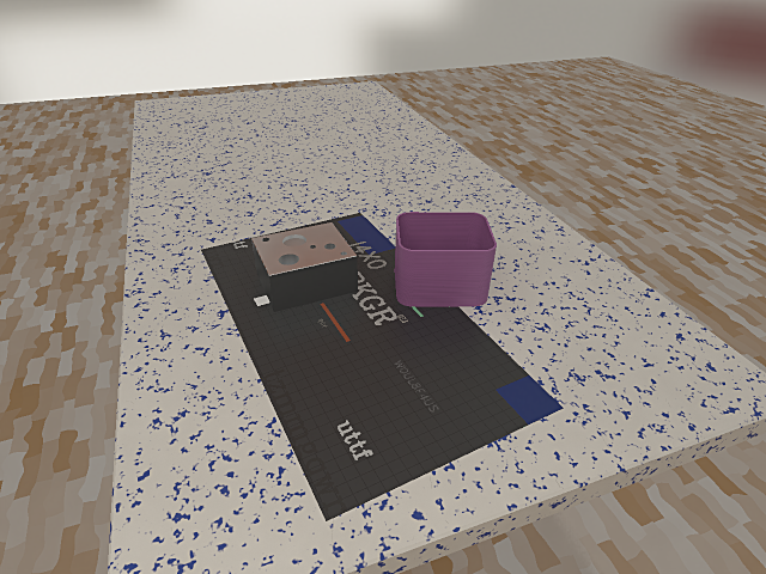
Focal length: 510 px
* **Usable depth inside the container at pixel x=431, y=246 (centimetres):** 6.5
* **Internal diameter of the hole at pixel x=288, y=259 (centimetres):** 2.1
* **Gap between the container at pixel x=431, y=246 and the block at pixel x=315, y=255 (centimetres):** 4.1
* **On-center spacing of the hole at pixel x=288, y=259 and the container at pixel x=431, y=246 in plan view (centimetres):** 15.9
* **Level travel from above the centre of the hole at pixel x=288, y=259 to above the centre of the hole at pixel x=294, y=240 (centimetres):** 3.7
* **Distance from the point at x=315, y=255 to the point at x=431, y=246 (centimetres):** 13.6
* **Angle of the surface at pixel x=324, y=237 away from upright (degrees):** 89
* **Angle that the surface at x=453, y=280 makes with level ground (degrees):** 90
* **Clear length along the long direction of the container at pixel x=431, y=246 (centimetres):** 9.3
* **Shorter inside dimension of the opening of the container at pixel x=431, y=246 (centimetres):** 7.6
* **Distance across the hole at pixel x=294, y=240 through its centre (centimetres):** 2.5
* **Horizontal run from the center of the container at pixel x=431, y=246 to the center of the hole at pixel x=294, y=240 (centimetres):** 15.7
